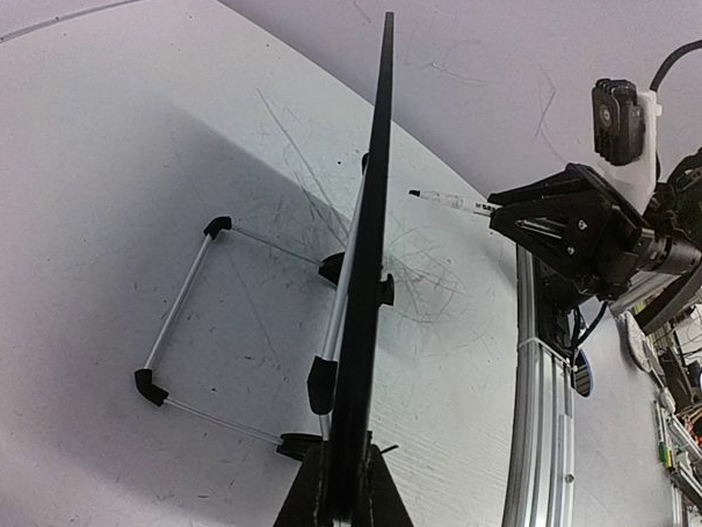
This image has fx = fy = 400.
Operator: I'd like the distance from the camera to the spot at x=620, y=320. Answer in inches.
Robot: 29.3
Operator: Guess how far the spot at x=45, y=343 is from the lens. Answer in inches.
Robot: 7.4
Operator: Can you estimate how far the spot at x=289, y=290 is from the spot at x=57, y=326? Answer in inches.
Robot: 7.1
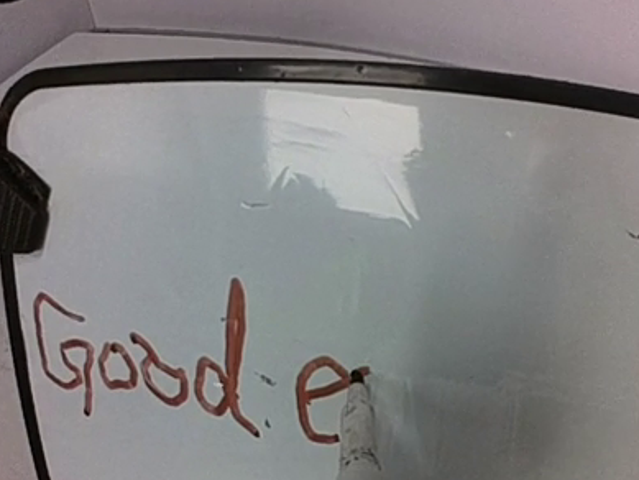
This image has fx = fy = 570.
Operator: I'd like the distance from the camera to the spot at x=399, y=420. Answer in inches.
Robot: 5.6
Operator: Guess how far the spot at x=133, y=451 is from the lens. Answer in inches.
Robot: 6.5
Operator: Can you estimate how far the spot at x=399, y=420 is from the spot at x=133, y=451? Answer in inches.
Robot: 3.4
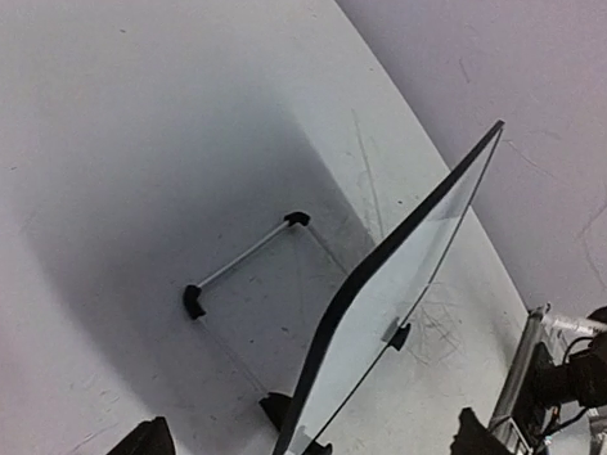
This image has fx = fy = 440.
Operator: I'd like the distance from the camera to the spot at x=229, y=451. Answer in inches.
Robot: 11.2
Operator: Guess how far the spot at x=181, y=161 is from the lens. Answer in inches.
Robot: 14.4
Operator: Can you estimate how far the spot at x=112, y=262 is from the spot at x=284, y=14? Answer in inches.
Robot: 17.9
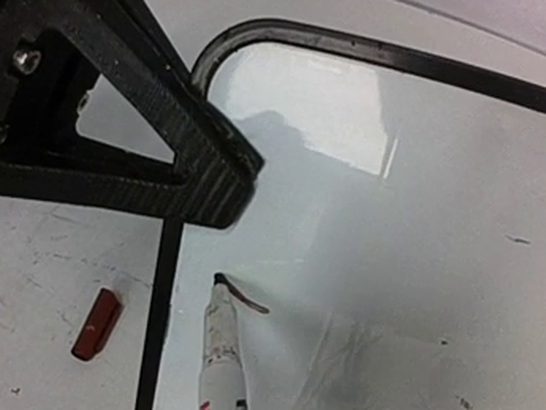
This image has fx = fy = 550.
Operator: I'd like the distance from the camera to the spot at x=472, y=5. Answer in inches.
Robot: 21.6
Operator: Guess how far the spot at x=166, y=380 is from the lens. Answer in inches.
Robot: 6.1
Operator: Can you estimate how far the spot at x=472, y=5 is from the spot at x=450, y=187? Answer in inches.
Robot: 20.1
